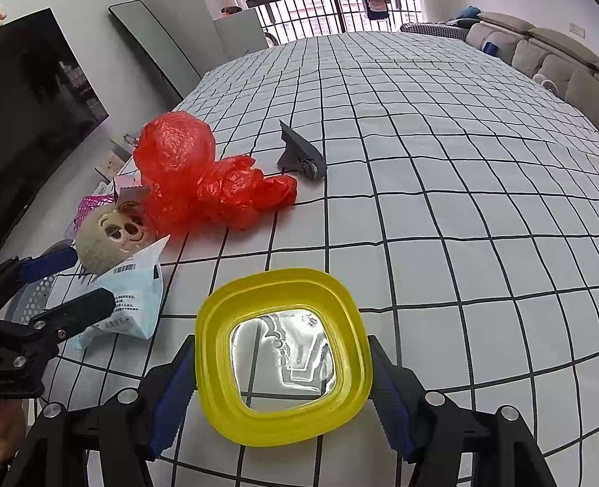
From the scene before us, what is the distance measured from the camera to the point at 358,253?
0.567ft

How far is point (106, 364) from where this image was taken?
15.5cm

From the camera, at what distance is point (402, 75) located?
15.33 inches

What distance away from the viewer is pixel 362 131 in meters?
0.273

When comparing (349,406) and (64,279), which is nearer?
(349,406)

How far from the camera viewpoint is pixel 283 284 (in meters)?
0.124

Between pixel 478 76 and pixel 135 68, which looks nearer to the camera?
pixel 478 76

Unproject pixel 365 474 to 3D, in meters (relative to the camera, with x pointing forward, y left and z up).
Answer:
(0.090, -0.033, -0.102)

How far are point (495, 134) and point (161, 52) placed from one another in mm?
2123

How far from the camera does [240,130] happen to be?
339 mm

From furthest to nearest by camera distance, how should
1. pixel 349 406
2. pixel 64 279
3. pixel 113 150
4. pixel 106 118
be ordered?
pixel 113 150
pixel 106 118
pixel 64 279
pixel 349 406

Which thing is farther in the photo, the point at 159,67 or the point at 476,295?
the point at 159,67

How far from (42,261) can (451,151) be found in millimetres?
373

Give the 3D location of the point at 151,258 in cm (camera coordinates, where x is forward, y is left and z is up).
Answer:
(16.7, 9.8, -0.8)

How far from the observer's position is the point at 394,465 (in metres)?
0.090

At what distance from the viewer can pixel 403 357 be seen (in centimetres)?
12.5

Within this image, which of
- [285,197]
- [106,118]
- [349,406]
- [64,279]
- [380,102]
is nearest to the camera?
[349,406]

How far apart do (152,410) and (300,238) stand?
14.6cm

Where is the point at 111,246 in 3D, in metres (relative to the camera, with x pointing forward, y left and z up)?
(0.166, 0.134, 0.001)

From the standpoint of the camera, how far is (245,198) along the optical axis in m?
0.185

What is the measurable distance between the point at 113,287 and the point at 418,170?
0.819 ft

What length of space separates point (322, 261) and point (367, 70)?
1.422 feet

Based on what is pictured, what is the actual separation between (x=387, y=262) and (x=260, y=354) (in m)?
0.092
